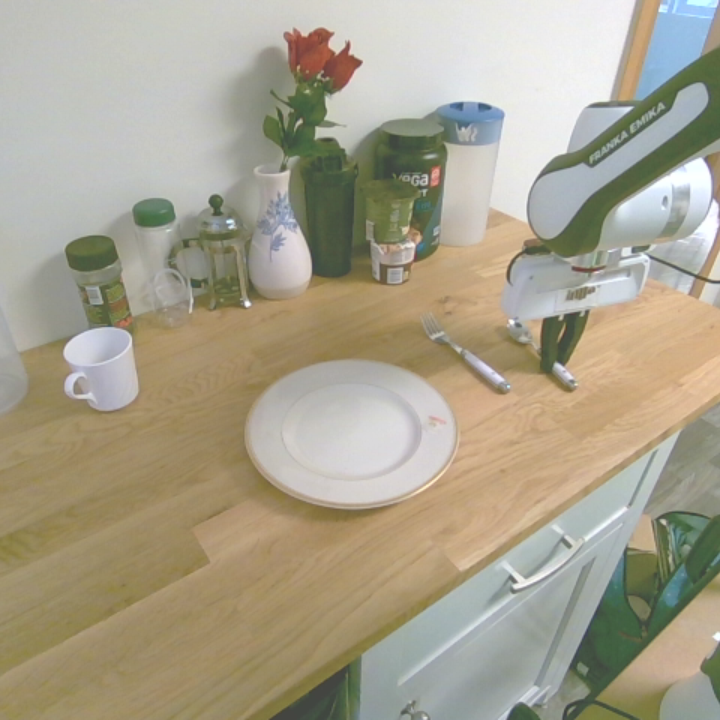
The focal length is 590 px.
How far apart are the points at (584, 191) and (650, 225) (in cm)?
9.0
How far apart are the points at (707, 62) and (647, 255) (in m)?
0.350
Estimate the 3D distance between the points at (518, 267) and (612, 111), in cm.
19.0
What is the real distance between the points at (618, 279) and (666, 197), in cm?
20.7
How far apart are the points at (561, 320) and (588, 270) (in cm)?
8.1
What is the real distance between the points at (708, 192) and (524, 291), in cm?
21.3
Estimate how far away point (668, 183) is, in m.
0.562
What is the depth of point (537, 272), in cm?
71.1
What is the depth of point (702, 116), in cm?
43.0
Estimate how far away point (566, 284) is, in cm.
73.8
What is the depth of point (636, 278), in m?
0.764
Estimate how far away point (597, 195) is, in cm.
52.6
